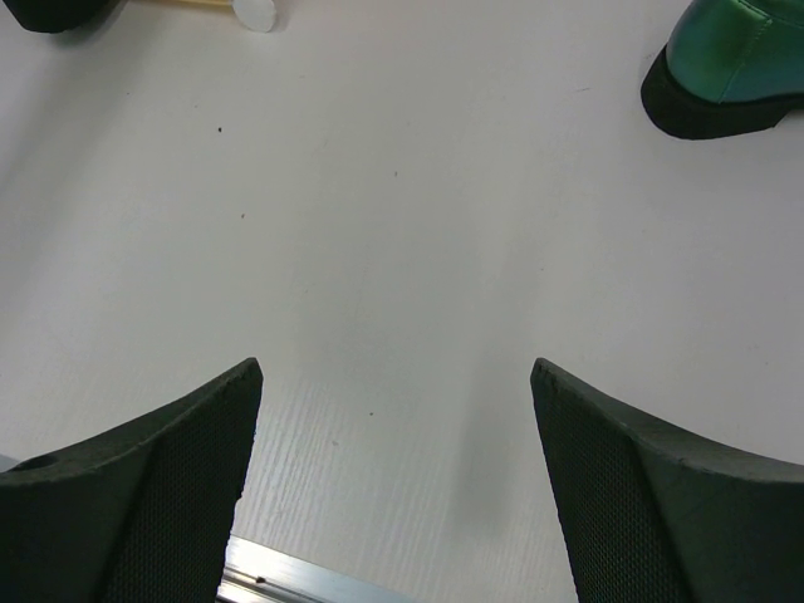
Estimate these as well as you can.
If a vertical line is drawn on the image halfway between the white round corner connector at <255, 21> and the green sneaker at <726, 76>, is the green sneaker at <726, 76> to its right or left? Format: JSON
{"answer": "right"}
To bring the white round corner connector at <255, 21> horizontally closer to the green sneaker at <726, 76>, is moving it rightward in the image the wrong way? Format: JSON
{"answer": "no"}
